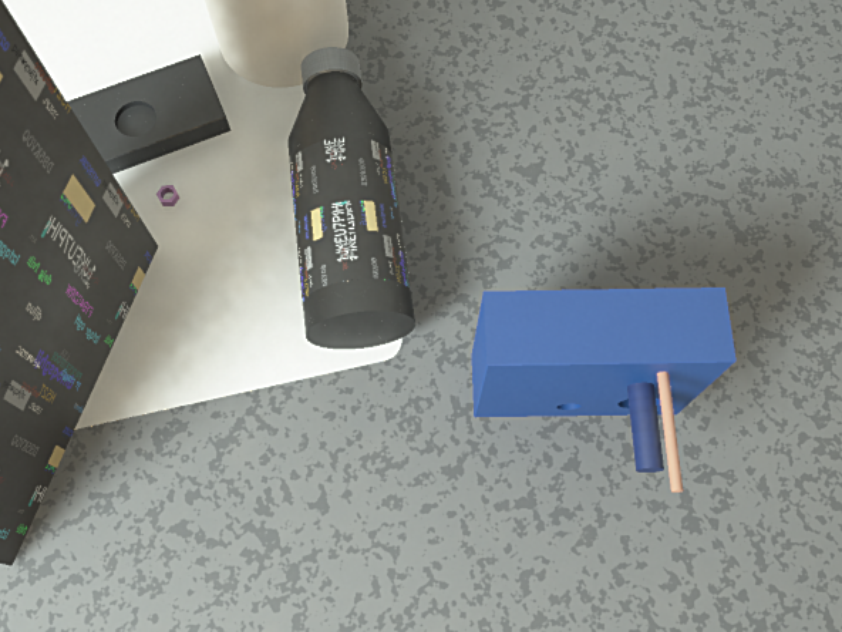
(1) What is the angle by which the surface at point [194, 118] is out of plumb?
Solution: 89 degrees
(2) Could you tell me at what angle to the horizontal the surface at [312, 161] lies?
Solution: 32 degrees
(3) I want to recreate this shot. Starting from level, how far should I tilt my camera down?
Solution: 70 degrees
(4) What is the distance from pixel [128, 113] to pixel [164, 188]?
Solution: 2 inches
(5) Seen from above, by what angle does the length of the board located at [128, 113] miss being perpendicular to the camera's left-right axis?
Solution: 66 degrees
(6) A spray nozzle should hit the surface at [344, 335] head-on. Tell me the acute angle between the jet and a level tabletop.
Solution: 0 degrees
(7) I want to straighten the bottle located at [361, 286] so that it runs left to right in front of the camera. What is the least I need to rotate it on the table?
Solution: 82 degrees
